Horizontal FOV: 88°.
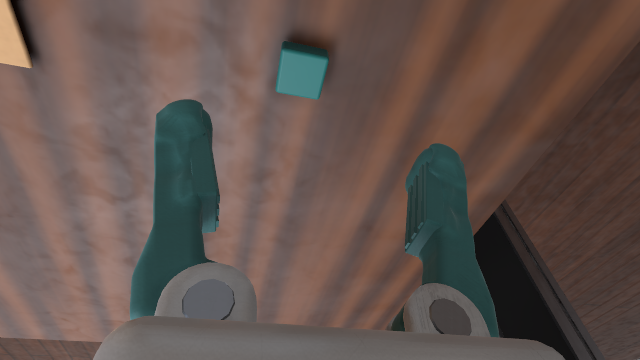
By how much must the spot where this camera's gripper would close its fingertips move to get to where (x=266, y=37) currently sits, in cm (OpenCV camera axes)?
(-2.8, -6.5, 5.9)

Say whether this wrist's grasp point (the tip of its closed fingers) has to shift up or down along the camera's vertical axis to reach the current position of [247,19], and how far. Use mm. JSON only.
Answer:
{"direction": "up", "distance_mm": 72}

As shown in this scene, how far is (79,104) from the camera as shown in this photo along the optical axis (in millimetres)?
203

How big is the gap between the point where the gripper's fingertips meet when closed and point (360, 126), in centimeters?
10.7

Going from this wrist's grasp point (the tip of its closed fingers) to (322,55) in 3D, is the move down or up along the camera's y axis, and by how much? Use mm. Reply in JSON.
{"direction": "up", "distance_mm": 54}

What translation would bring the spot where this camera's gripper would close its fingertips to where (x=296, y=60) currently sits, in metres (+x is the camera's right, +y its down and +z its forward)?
(-0.011, -0.051, 0.055)

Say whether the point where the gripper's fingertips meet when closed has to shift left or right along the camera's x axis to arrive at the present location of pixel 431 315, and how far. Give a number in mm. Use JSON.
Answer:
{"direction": "right", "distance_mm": 25}

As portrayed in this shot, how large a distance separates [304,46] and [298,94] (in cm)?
2.6

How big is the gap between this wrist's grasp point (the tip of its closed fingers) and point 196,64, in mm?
110

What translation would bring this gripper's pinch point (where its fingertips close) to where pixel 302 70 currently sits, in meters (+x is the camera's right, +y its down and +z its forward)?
(-0.008, -0.047, 0.059)

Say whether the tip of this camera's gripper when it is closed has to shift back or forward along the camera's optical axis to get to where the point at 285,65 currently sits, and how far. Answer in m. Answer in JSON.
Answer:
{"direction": "forward", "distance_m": 0.056}

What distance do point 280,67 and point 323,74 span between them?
0.024 metres

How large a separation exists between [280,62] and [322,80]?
2.5 centimetres

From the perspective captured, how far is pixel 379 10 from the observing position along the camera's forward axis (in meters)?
0.174

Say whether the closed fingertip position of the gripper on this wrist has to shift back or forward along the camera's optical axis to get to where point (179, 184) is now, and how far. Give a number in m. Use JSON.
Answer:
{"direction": "back", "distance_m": 0.039}

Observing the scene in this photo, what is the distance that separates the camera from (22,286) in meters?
0.334

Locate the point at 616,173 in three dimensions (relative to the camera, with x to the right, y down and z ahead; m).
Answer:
(1.154, -0.025, 1.301)

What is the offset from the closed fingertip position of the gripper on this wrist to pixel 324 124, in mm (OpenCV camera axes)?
(4, -24, 98)

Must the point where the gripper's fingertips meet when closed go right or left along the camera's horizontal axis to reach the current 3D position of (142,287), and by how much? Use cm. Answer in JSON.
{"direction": "left", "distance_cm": 3.3}

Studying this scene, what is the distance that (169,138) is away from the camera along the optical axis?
95 millimetres
